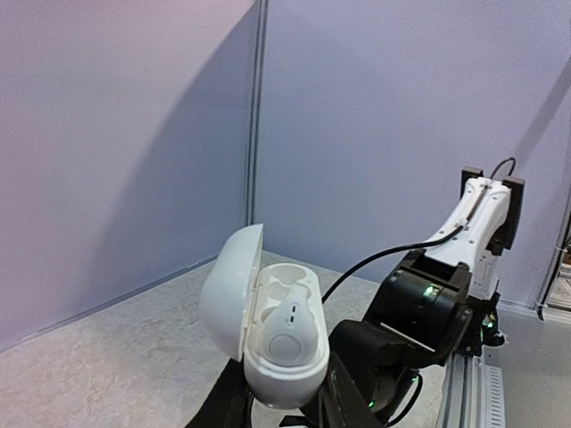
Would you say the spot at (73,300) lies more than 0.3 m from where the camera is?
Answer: Yes
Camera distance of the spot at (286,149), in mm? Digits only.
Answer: 1001
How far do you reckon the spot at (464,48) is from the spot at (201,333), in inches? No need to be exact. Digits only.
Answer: 38
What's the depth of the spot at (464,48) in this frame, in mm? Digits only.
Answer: 652
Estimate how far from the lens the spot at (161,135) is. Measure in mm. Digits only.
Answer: 720
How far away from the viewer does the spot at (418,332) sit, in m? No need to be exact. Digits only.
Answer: 0.22
